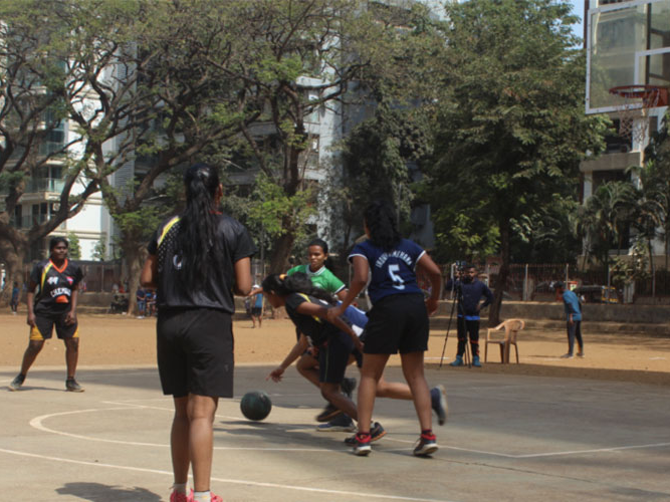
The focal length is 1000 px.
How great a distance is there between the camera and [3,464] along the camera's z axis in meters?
6.52

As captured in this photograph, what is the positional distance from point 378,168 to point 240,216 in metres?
8.03

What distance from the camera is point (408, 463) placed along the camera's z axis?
271 inches

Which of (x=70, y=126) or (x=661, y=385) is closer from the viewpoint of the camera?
(x=661, y=385)

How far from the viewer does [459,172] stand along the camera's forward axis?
35.0m

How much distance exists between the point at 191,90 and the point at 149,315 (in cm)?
1179

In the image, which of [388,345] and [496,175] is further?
[496,175]

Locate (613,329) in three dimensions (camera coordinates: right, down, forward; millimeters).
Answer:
(9870, 2799, 34967)

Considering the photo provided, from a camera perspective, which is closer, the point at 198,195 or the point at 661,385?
the point at 198,195

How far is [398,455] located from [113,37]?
3658 centimetres

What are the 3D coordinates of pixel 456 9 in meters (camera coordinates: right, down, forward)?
(6.60, -13.13, 53.91)

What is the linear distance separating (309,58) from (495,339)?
2277 centimetres

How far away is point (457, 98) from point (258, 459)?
2851cm

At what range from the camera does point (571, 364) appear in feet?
64.4

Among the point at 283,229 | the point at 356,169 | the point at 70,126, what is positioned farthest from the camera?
the point at 70,126

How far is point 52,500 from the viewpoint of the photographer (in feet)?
17.9

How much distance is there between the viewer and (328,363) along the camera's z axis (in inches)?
330

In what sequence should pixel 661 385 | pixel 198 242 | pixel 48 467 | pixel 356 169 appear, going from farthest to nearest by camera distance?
1. pixel 356 169
2. pixel 661 385
3. pixel 48 467
4. pixel 198 242

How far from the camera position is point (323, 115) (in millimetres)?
62375

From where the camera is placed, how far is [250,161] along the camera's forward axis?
198ft

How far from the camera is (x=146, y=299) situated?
4928cm

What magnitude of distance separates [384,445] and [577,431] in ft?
6.10

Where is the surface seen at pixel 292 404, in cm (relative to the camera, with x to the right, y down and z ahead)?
(-46, 168, 1098)
